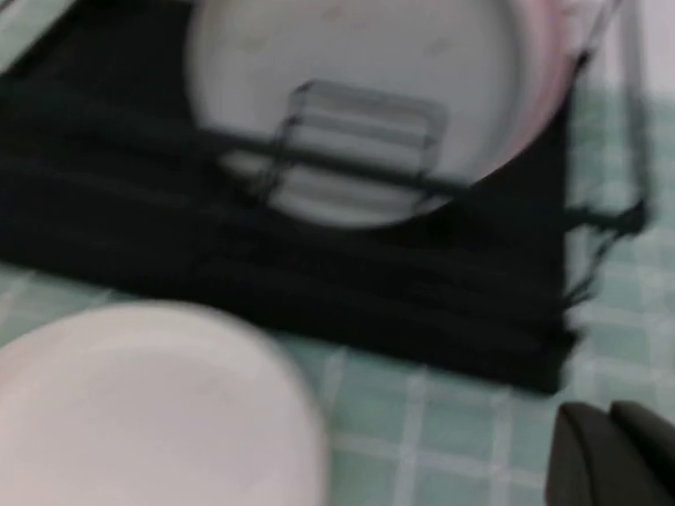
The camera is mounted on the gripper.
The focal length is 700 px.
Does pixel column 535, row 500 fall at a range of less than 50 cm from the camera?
yes

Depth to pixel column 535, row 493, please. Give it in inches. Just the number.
13

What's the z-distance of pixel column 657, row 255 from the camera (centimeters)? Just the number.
45

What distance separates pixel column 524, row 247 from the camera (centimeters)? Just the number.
43

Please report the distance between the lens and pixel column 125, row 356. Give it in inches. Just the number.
14

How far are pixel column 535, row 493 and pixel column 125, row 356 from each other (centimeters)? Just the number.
22

